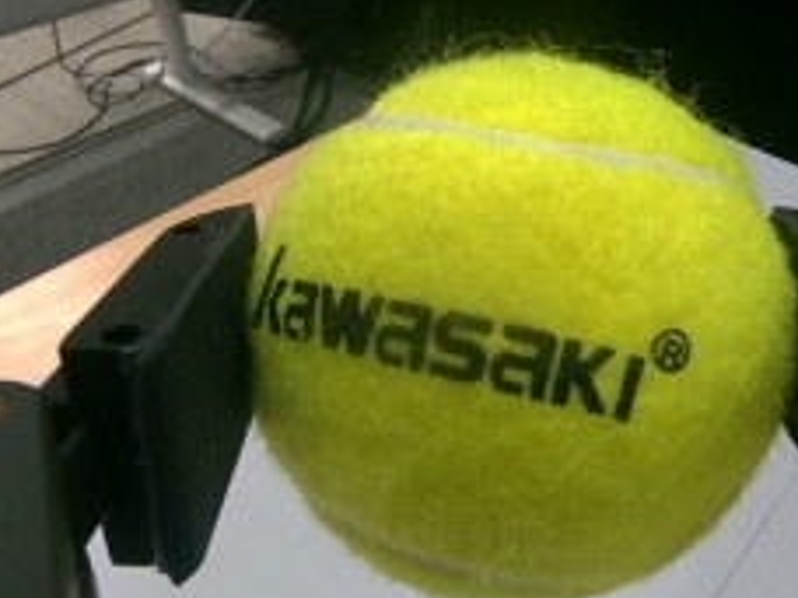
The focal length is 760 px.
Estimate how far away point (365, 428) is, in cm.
9.1
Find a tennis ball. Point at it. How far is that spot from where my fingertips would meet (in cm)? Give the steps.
Where the fingertips would meet: at (494, 292), depth ≈ 10.8 cm
Tennis ball: at (526, 299), depth ≈ 8.3 cm
Ahead = object depth - fingertip depth = 8.3 - 10.8 = -2.5 cm
Right of the fingertips ≈ 0.2 cm
Down from the fingertips ≈ 0.2 cm
Distance = sqrt(ahead^2 + right^2 + down^2) = sqrt((-2.5)^2 + 0.2^2 + 0.2^2) = 2.5 cm
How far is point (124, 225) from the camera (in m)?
1.562
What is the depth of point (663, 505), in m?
0.089
